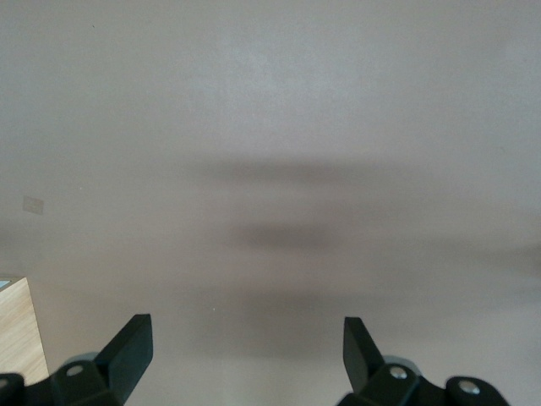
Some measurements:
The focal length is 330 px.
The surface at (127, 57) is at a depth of 41.4 centimeters.
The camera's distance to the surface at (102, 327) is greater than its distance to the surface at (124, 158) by 6.8 centimeters.
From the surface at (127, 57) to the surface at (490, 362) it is 69.7 centimeters.
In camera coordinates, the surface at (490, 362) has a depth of 51.5 centimeters.
